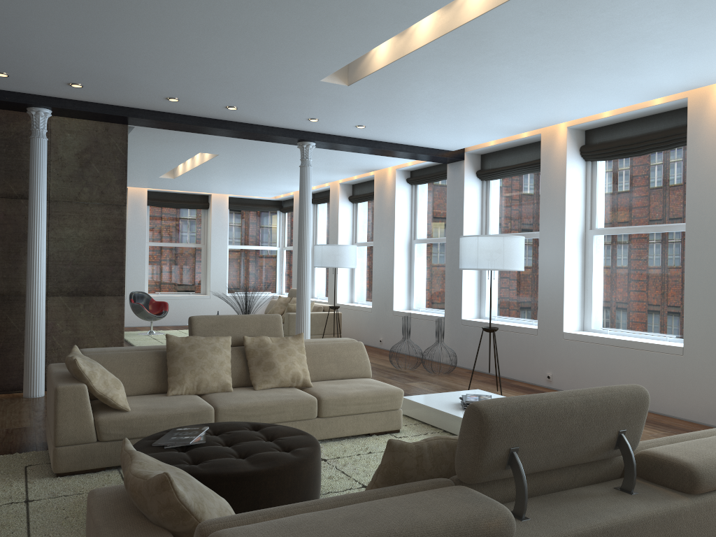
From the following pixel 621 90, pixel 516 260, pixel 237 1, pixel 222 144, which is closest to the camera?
pixel 237 1

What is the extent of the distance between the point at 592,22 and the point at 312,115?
3325 millimetres

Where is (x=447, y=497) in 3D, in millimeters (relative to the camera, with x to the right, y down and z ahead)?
(255, 651, 1762)

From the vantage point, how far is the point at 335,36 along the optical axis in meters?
4.40

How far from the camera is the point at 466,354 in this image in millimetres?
8524

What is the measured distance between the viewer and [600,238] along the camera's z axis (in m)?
7.00

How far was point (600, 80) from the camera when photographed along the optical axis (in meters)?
5.31

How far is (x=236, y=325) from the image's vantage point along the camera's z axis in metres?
5.10

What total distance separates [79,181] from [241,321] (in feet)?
9.49

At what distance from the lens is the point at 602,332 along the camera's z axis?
22.8ft

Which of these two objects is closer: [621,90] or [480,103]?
[621,90]

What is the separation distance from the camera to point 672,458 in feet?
7.19

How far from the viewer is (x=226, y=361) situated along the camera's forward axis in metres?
4.81

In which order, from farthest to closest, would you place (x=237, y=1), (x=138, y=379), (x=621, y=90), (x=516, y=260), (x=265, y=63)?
(x=516, y=260) → (x=621, y=90) → (x=265, y=63) → (x=138, y=379) → (x=237, y=1)

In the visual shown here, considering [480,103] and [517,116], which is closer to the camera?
[480,103]

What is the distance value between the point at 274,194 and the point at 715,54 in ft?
34.3

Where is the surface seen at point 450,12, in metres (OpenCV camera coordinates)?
(0.64, -1.77, 4.28)

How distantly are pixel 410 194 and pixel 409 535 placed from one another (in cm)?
903

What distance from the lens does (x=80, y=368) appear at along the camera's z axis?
390 cm

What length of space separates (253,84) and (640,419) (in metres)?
4.49

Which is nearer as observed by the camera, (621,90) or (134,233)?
(621,90)

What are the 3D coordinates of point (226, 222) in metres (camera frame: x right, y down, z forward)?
(-3.04, -1.06, 14.39)

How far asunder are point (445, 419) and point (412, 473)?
10.6 feet
